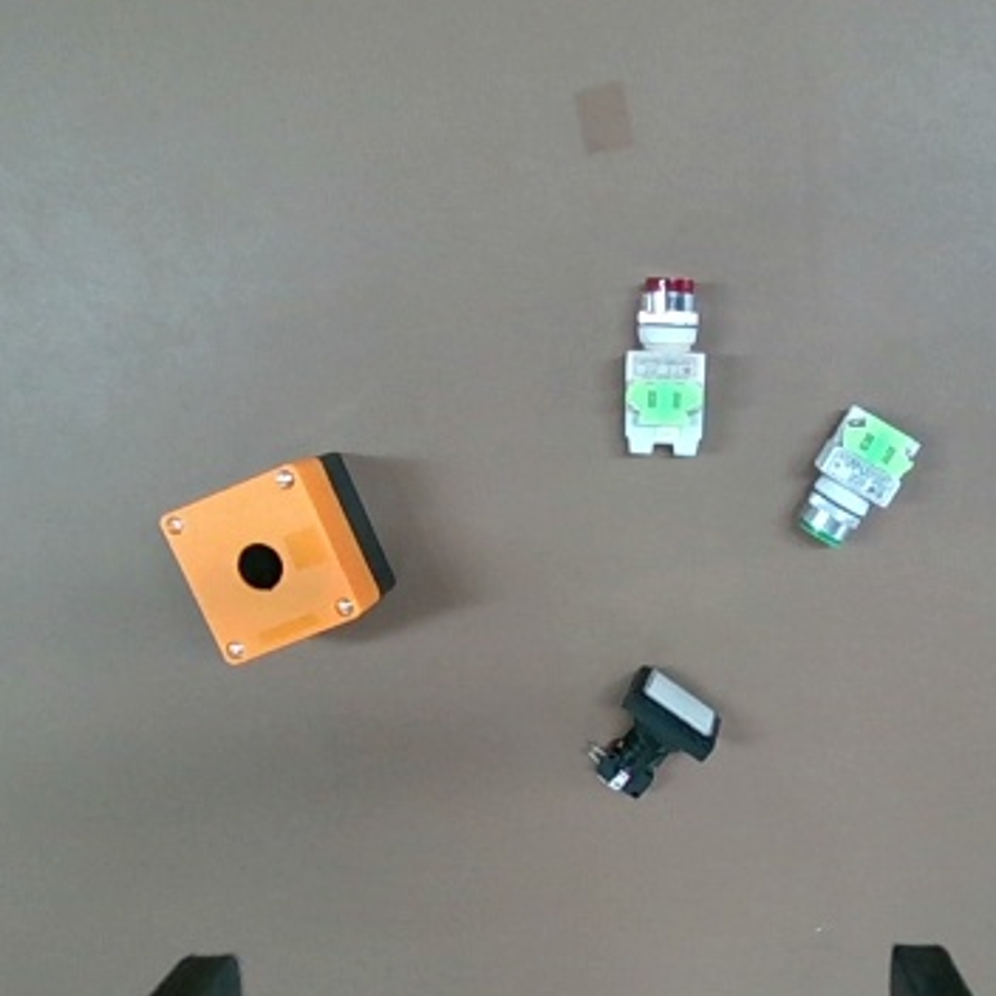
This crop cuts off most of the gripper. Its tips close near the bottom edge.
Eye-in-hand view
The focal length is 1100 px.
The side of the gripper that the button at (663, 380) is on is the right.
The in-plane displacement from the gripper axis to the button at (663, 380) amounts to 0.8 in right and 4.5 in up.
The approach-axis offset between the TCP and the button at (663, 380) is 14.3 in.
